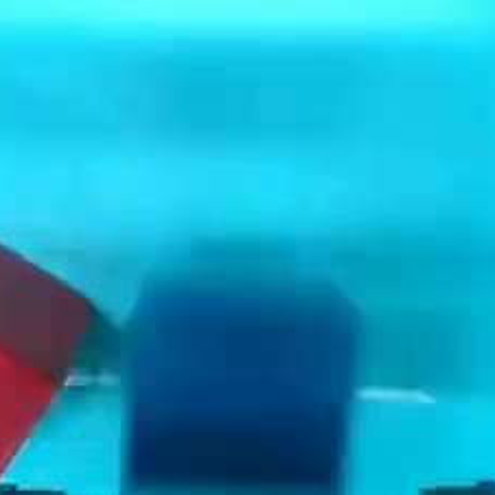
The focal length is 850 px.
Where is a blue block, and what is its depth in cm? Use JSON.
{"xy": [237, 380], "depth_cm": 25.0}
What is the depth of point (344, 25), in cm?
24.3
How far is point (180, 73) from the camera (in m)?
0.246
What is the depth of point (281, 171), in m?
0.258
